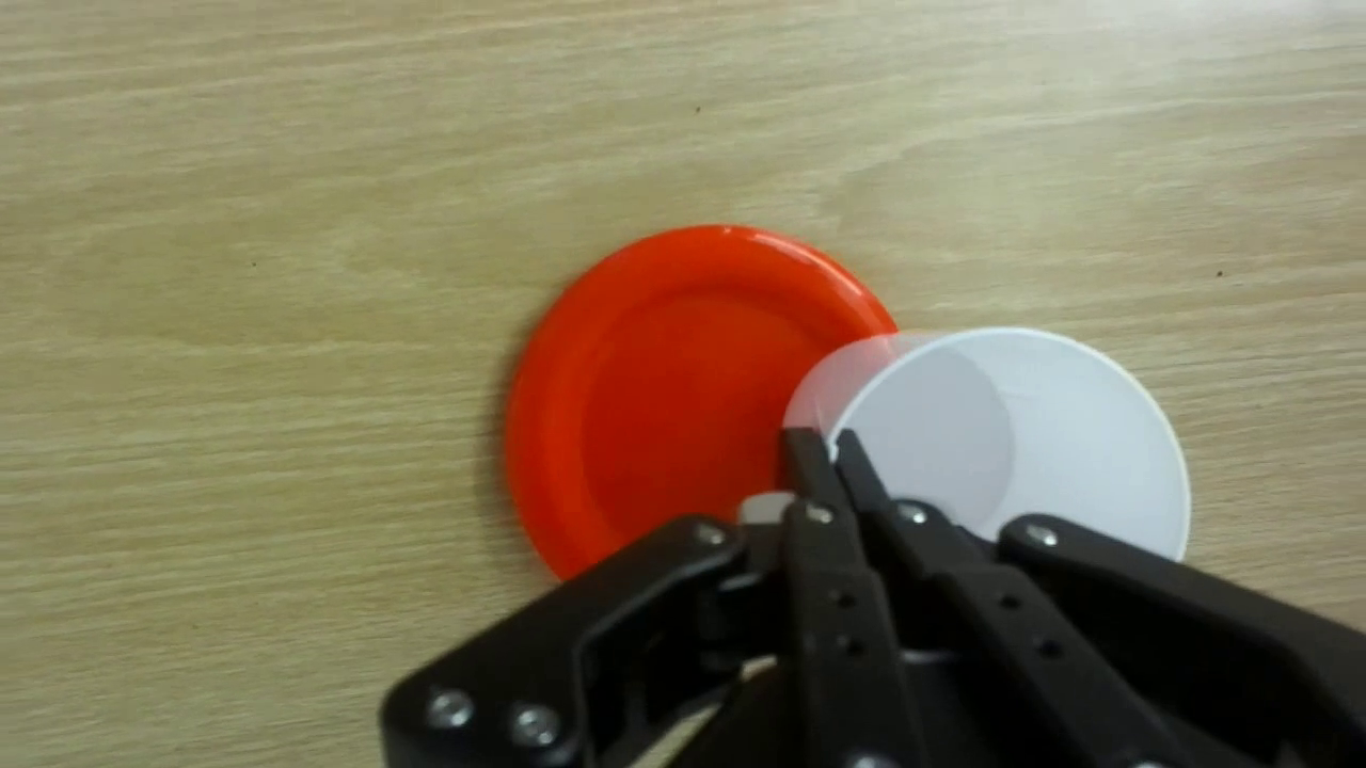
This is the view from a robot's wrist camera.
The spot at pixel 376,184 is 0.0 cm above the table.
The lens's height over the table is 25.3 cm.
